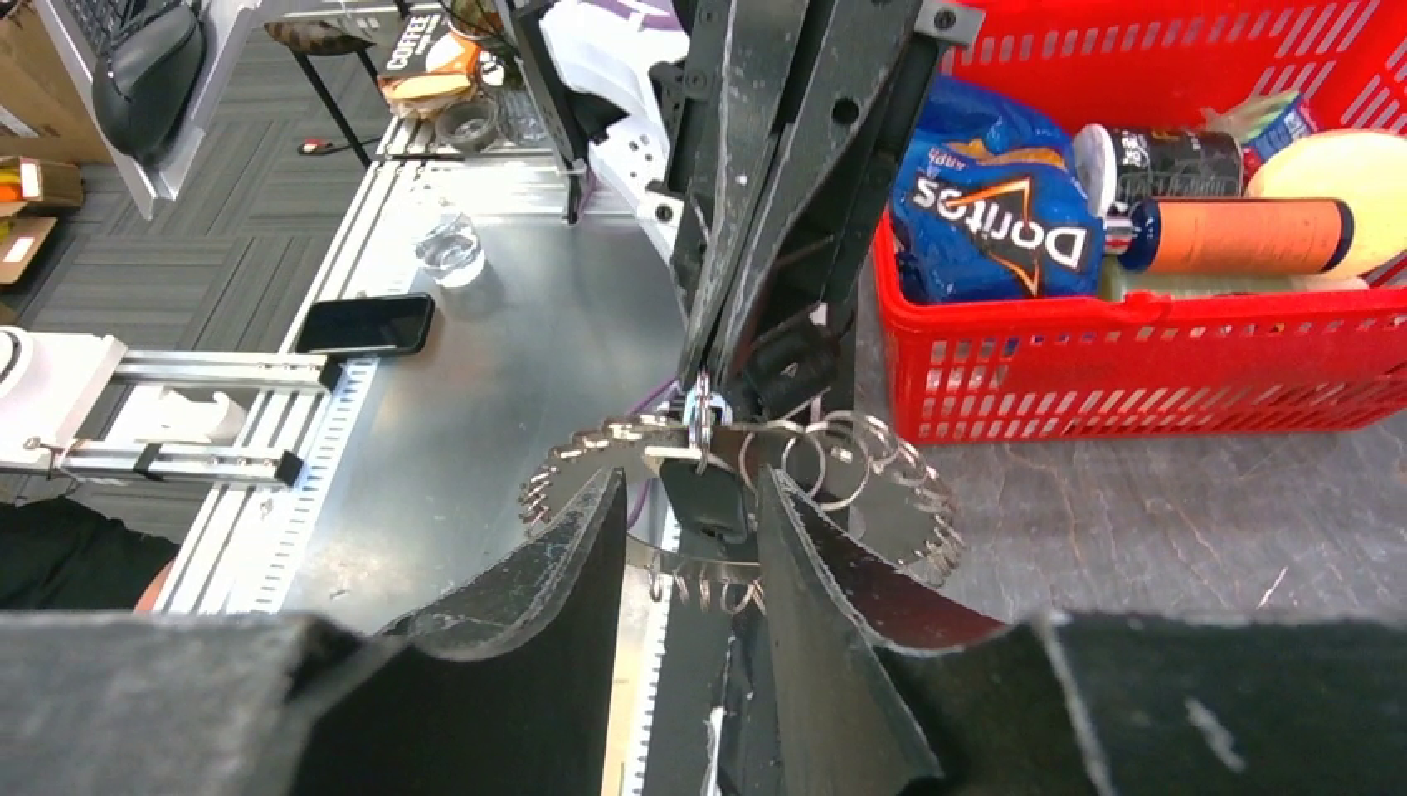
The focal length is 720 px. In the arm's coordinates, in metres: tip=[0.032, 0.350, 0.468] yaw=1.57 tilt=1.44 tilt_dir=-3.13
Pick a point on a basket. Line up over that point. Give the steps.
Basket: at (1047, 368)
Spot straight below the gripper: (714, 564)
Gap right in the picture ~ 0.212 m
Gap up in the picture ~ 0.208 m
Picture right, in the arm's axes = (cos(yaw), sin(yaw)) = (cos(1.57), sin(1.57)) = (0.001, 1.000)
Picture up, in the arm's axes = (-sin(yaw), cos(yaw)) = (-1.000, 0.001)
Move = gap right * picture right + gap up * picture up = 0.212 * (0.001, 1.000) + 0.208 * (-1.000, 0.001) = (-0.208, 0.212) m
Target = tip + move = (0.032, 0.350) + (-0.208, 0.212) = (-0.176, 0.562) m
Distance to move = sqrt((-0.208)**2 + 0.212**2) = 0.297 m
Lined up already (within 0.02 m)? 0.297 >= 0.02, so no
